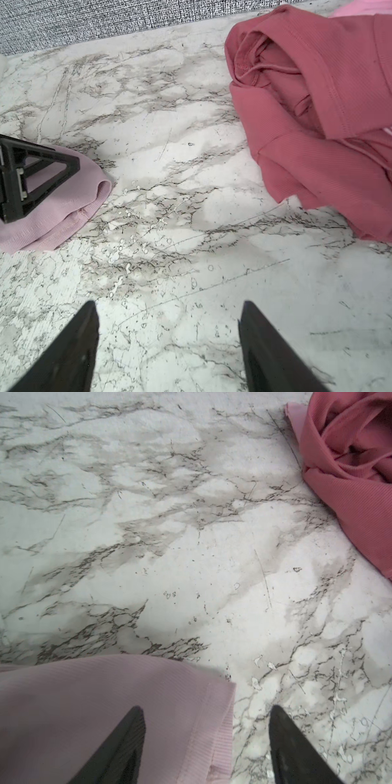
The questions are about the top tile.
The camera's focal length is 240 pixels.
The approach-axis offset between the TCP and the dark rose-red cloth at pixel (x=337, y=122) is 13 cm.
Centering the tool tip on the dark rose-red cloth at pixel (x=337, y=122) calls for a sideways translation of 14 cm right.
